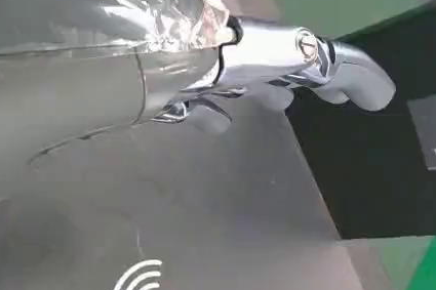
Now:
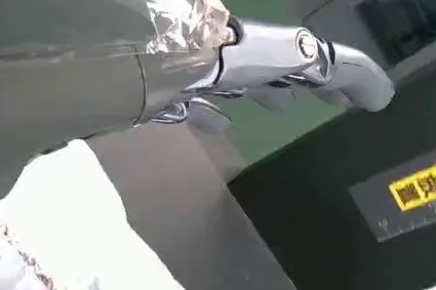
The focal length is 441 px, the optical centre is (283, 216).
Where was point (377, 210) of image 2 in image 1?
[435, 134]
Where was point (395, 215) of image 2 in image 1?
out of view
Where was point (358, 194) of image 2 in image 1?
[417, 111]
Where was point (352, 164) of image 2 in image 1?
[420, 73]
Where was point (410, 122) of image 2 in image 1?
out of view
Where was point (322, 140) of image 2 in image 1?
[391, 37]
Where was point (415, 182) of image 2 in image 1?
out of view
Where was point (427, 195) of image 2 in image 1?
out of view
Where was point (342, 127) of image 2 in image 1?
[419, 24]
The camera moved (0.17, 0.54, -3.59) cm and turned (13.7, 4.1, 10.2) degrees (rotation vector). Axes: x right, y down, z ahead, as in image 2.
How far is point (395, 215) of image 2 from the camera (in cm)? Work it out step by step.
In image 1: out of view, so can't triangulate
Depth ~ 29.3 cm
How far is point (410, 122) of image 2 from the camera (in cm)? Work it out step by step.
In image 1: out of view, so can't triangulate
Depth ~ 26.2 cm
